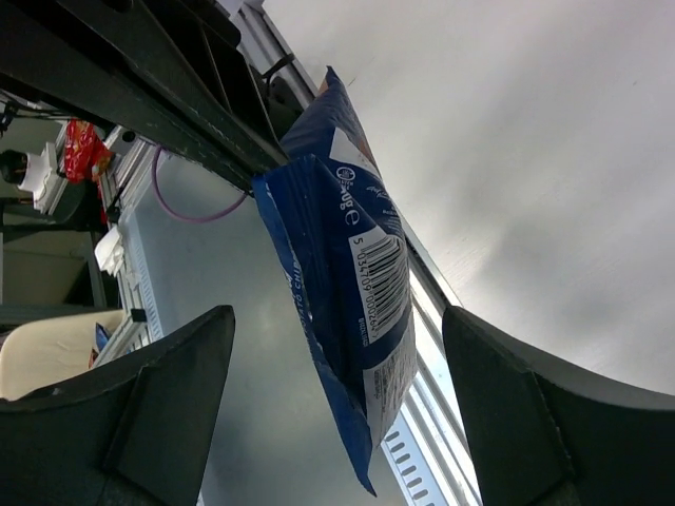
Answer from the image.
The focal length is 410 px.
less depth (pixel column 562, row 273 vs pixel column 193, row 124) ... pixel column 193, row 124
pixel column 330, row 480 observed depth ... 0.454 metres
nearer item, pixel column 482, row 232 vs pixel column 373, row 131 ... pixel column 482, row 232
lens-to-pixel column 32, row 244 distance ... 2.815 metres
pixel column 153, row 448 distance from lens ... 0.084 metres
